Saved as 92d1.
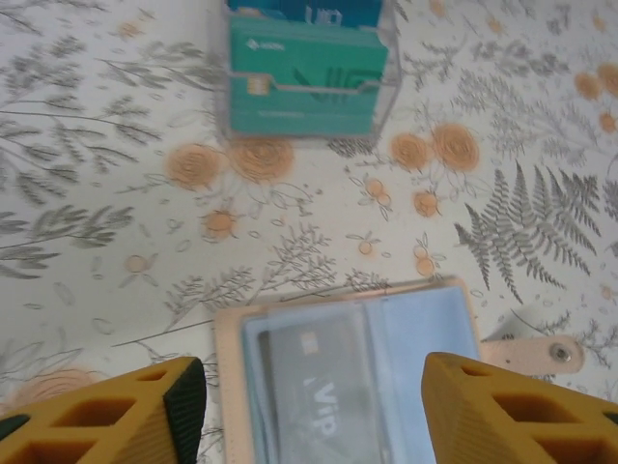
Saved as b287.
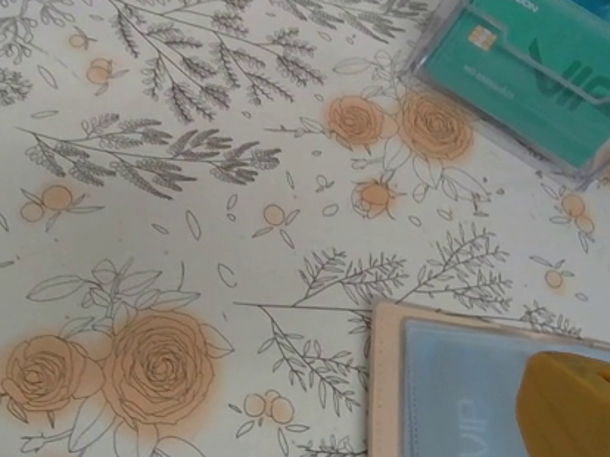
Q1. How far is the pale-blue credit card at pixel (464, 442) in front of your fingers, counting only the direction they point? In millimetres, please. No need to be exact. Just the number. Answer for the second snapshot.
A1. 86

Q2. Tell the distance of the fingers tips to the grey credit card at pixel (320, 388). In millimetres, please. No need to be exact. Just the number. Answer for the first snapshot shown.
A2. 121

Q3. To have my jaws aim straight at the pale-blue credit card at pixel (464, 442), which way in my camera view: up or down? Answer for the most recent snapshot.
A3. down

